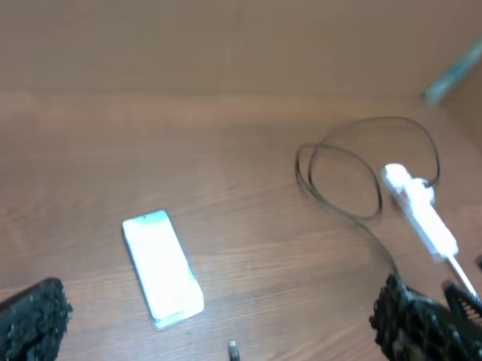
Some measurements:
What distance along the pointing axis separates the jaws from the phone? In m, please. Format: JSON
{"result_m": 0.283}
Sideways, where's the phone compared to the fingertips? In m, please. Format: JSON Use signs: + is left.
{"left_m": 0.080}
